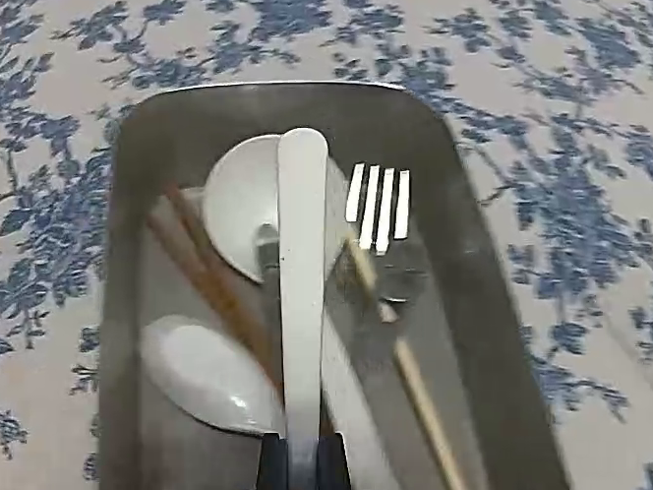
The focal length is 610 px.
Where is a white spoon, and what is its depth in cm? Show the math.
Location: (203, 372)
Endpoints: (189, 414), (236, 342)
Apparent size = sqrt((236 - 189)^2 + (414 - 342)^2) = 86 px
True size: about 2.9 cm
Depth = focal length * true size / apparent size = 610 * 2.9 / 86 = 20.6 cm
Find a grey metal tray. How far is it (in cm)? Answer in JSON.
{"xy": [164, 465], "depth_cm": 19.3}
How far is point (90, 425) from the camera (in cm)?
19.9
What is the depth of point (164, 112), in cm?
21.8
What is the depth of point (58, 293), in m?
0.227
